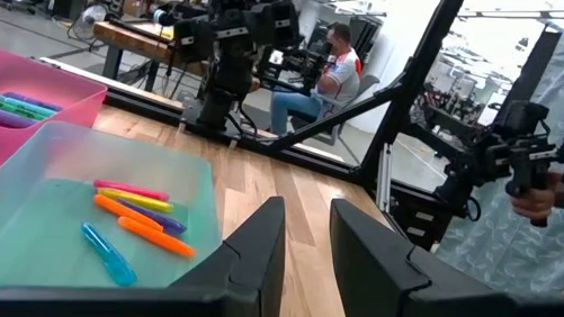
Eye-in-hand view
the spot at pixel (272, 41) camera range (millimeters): 529
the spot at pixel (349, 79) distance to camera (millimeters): 2647
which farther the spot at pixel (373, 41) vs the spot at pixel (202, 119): spot at pixel (373, 41)
